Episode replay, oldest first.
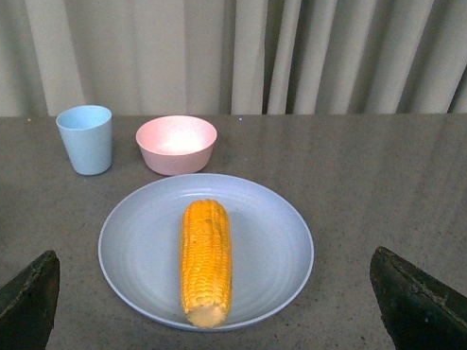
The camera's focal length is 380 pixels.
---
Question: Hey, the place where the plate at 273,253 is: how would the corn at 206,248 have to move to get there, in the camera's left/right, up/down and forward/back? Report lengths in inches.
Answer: 3.0 inches to the right / 0.7 inches down / 2.5 inches forward.

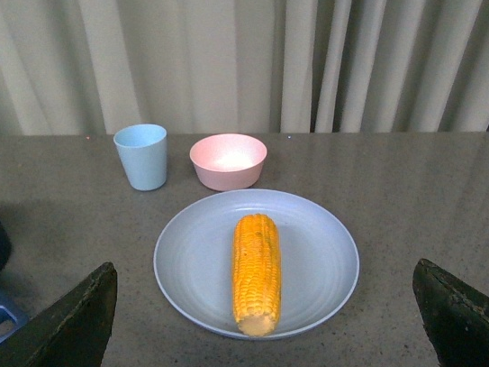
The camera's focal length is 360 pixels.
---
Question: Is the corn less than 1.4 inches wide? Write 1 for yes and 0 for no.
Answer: 0

